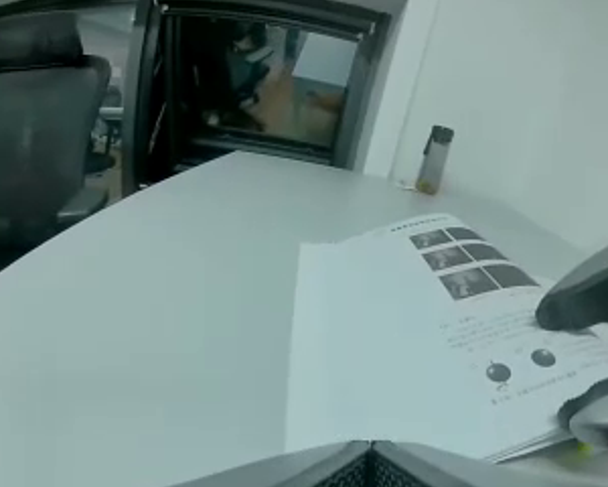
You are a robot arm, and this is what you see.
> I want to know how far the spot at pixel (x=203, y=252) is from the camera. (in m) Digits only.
0.288
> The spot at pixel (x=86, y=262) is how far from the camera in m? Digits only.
0.243
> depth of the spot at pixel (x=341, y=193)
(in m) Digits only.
0.619
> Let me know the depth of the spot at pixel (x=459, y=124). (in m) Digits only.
0.921
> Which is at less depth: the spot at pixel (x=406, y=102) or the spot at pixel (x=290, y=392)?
spot at pixel (x=290, y=392)
